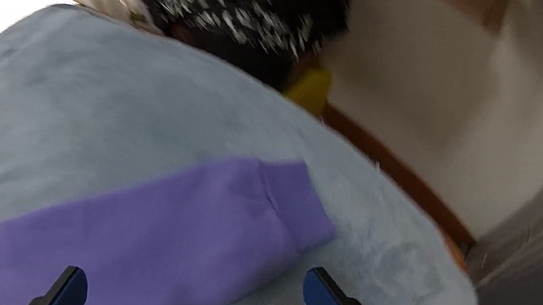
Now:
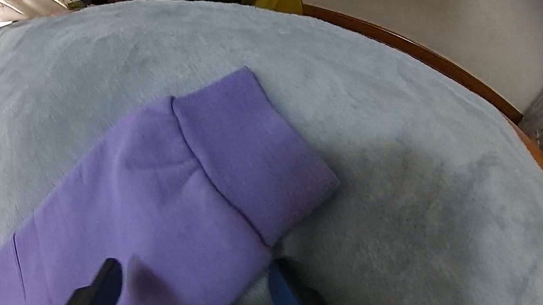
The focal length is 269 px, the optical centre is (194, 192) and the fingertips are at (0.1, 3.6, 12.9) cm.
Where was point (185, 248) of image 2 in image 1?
[260, 245]
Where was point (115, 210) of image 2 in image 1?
[212, 213]
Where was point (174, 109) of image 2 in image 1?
[261, 168]
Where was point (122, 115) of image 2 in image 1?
[217, 154]
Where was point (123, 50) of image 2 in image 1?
[224, 108]
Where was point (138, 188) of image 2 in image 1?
[238, 205]
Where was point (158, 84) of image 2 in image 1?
[246, 145]
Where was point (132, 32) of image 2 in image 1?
[231, 98]
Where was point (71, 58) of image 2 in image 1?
[173, 90]
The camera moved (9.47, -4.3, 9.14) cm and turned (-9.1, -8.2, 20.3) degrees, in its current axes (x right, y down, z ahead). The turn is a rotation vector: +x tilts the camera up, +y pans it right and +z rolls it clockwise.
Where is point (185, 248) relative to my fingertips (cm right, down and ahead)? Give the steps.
Same point in image 1: (260, 245)
Lens distortion: small
Without the rotation = (260, 245) rotated by (9.1, 8.2, -20.3) degrees = (308, 170)
Disparity in x = 308 − 185 = 123 px
Pixels from centre = 308 − 194 = 114 px
Depth = (focal length × move right − pixels from centre × move ahead) ÷ disparity = (269 × 9.47 − 114 × 9.14) ÷ 123 = (2547.43 − 1041.96) ÷ 123 = 1505.47 ÷ 123 = 12.2 cm
Right of the camera = (x − centre x) × depth ÷ focal length = (185 − 194) × 12.2 ÷ 269 = -0.4 cm
Down from the camera = (y − centre y) × depth ÷ focal length = (248 − 192) × 12.2 ÷ 269 = 2.5 cm
Offset = (right, down, depth) − fingertips = (-0.4, 2.5, 12.2) − (0.1, 3.6, 12.9) = (-0.5, -1.1, -0.7) cm
Between the fingers? maybe
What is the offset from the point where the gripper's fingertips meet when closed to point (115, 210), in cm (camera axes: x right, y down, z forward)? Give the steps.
Same point in image 1: (212, 213)
Lens distortion: small
Without the rotation = (212, 213) rotated by (9.1, 8.2, -20.3) degrees = (249, 156)
Disparity in x = 249 − 115 = 134 px
Pixels from centre = 249 − 194 = 55 px
Depth = (focal length × move right − pixels from centre × move ahead) ÷ disparity = (269 × 9.47 − 55 × 9.14) ÷ 134 = (2547.43 − 502.7) ÷ 134 = 2044.73 ÷ 134 = 15.3 cm
Right of the camera ≈ -4.7 cm
Down from the camera ≈ 1.1 cm
Offset = (right, down, depth) − fingertips = (-4.7, 1.1, 15.3) − (0.1, 3.6, 12.9) = (-4.8, -2.5, 2.4) cm
Between the fingers? no
